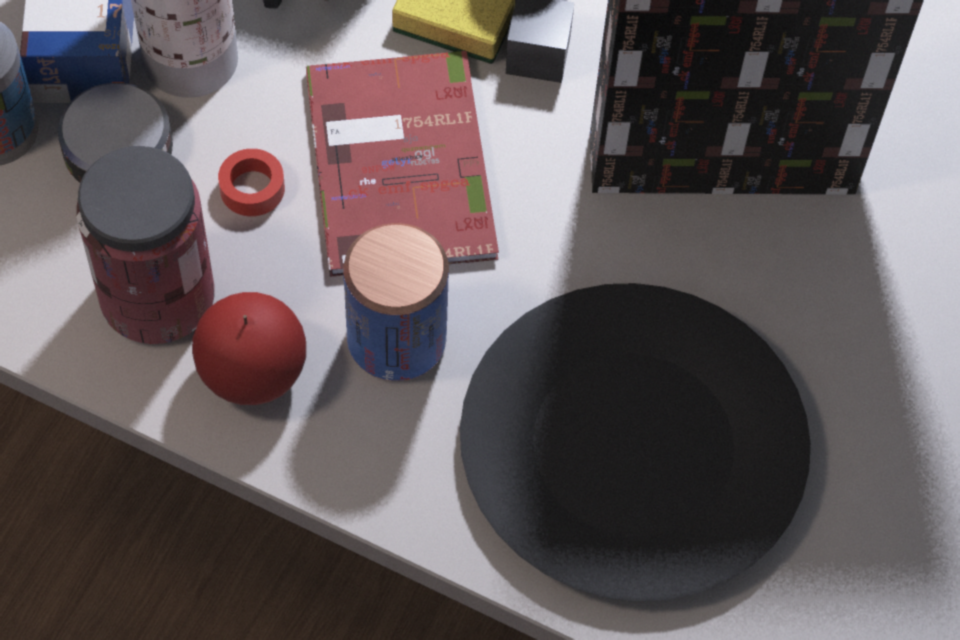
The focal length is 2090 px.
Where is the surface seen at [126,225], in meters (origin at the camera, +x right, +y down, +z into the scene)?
(-0.241, -0.065, 1.428)

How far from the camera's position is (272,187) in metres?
1.597

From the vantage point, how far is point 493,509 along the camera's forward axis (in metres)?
1.479

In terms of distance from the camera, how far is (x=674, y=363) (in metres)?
1.552

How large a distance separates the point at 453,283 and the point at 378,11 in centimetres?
26.1

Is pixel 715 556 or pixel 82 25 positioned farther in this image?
pixel 82 25

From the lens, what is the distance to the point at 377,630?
234.7cm

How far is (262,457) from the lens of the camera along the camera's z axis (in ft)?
4.952

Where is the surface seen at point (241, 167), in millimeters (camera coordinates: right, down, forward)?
(-184, -118, 1616)

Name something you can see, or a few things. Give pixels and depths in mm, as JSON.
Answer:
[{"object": "book", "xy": [401, 153], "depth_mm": 1625}]

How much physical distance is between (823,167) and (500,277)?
261mm

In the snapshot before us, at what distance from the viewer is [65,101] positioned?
1.649m

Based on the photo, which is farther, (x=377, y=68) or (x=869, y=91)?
(x=377, y=68)

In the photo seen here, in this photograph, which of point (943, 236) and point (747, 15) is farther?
point (943, 236)

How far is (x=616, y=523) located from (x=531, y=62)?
39.2cm

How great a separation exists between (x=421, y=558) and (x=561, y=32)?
1.445 ft

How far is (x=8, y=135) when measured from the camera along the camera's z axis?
1.594 m

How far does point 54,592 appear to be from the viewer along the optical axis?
2357 millimetres
